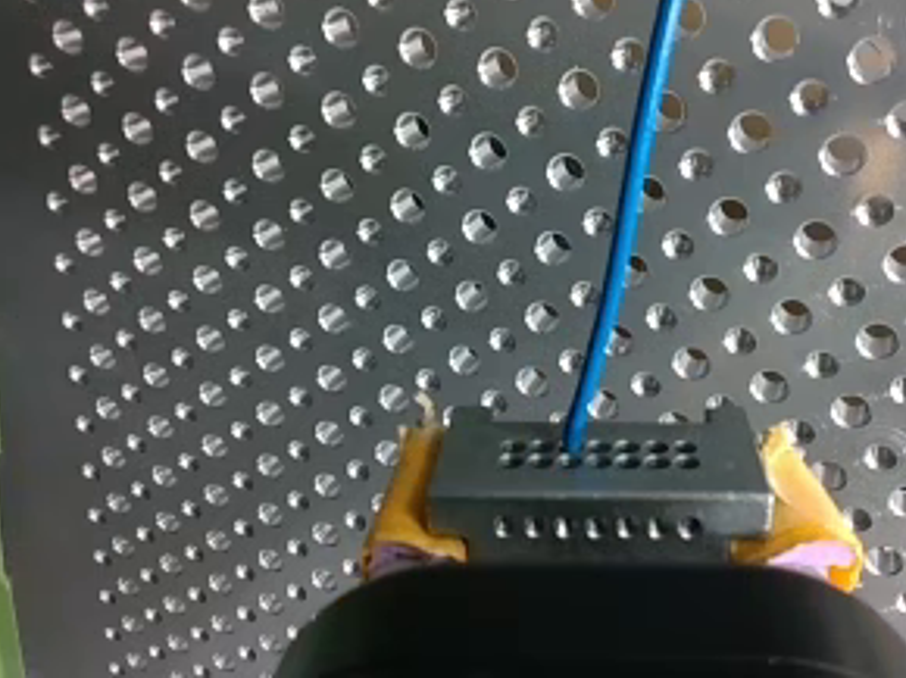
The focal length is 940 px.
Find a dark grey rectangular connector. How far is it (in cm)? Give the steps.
Position in the image: (660, 495)
Edges: (429, 487), (766, 483)
Apparent size = sqrt((766 - 429)^2 + (487 - 483)^2) = 337 px
Real size ≈ 4.2 cm
Depth = focal length * real size / apparent size = 940 * 4.2 / 337 = 11.7 cm
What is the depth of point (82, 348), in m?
0.300
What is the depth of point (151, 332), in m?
0.288
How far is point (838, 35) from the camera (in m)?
0.193
